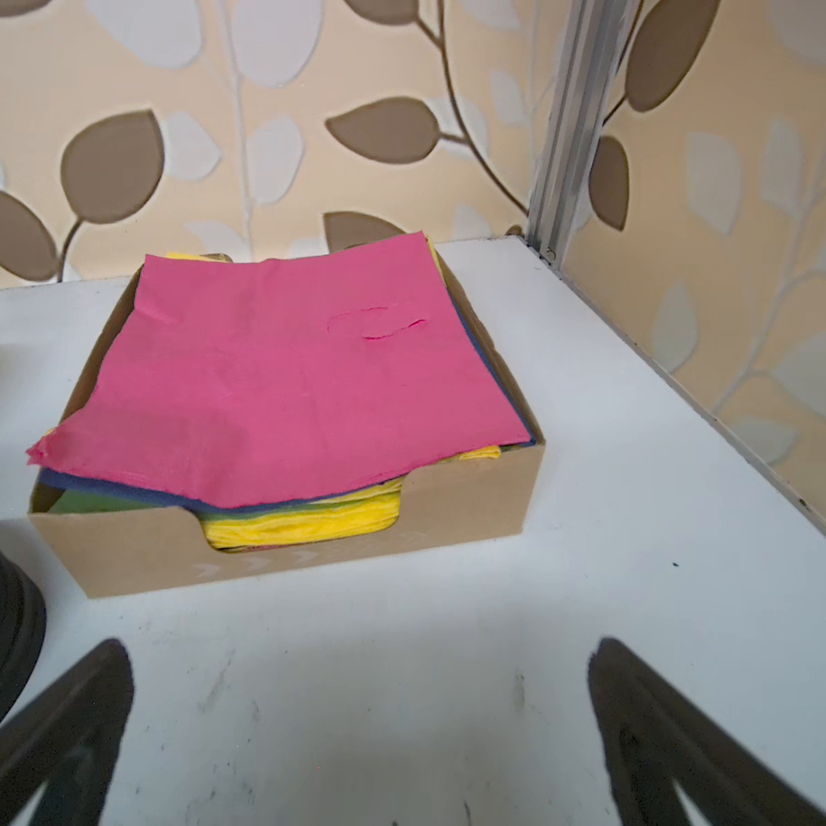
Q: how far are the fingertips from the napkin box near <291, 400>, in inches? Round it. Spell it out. Five inches.
